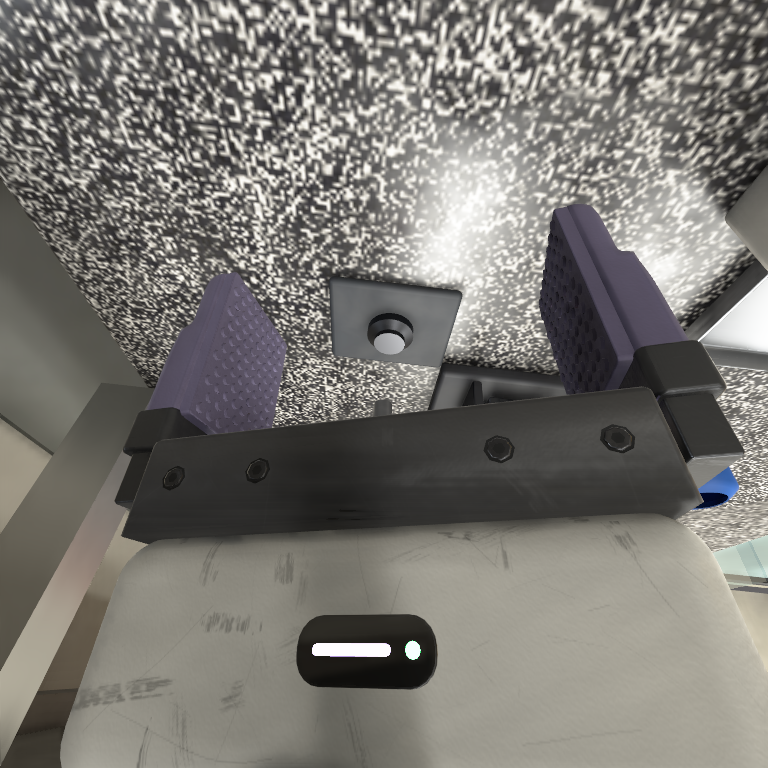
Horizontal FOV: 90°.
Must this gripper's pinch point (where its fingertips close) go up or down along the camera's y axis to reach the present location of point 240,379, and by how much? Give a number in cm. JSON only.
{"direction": "down", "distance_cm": 3.0}

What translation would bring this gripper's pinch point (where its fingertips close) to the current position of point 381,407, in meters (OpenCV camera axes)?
(-0.006, 0.054, 0.233)

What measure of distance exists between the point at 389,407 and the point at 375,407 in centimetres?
1.3

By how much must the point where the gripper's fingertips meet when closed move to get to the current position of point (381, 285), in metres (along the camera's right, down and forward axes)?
(-0.006, -0.069, 0.262)

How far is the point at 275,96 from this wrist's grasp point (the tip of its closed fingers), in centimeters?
24.4

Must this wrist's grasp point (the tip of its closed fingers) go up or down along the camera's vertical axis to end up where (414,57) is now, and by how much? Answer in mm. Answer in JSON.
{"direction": "up", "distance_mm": 184}

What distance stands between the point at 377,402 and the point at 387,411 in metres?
0.014

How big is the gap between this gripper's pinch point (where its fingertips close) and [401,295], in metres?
0.274

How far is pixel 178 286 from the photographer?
425mm

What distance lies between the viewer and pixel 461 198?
1.057ft

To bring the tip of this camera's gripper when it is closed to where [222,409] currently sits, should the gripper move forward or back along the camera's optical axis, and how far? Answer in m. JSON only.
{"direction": "back", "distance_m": 0.024}

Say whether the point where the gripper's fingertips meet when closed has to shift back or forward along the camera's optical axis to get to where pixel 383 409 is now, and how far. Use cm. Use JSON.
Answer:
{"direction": "forward", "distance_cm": 23.2}

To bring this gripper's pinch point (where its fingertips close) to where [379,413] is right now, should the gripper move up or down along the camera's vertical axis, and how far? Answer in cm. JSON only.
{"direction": "down", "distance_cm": 5.9}

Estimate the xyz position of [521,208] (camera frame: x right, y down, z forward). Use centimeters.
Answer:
(11.7, -15.0, 32.5)

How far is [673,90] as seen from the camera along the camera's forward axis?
25.4 cm

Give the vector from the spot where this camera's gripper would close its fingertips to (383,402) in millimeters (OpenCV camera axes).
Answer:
(-4, 49, 237)

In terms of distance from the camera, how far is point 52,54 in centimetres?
26.6

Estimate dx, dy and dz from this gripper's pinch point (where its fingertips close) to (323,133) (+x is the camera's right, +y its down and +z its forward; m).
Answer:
(-0.050, -0.160, 0.164)

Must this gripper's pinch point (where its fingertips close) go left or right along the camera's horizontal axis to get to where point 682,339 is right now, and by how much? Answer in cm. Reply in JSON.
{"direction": "right", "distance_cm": 5.3}

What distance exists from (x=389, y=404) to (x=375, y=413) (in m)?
0.017
